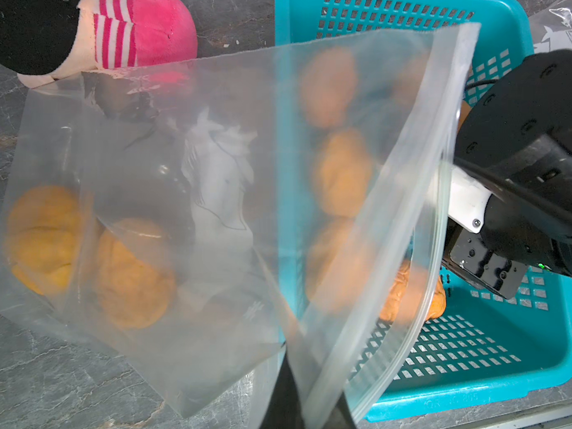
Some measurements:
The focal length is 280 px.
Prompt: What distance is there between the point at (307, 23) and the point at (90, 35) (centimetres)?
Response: Around 20.7 centimetres.

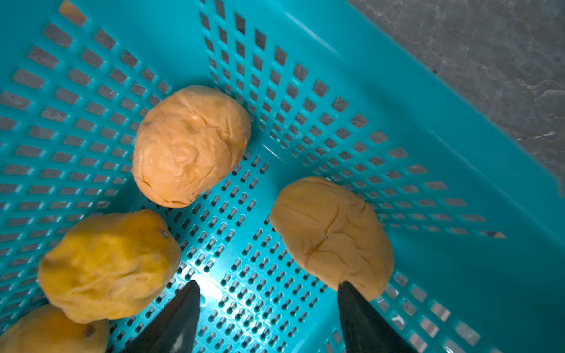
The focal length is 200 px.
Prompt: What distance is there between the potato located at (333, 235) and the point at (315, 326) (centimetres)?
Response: Around 10.1 centimetres.

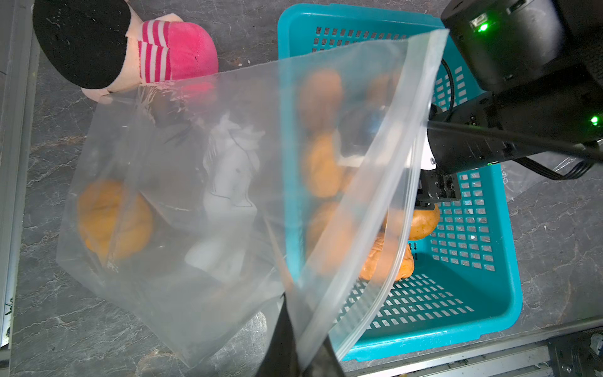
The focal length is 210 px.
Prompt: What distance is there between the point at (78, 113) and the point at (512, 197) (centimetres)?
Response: Around 69.6 centimetres.

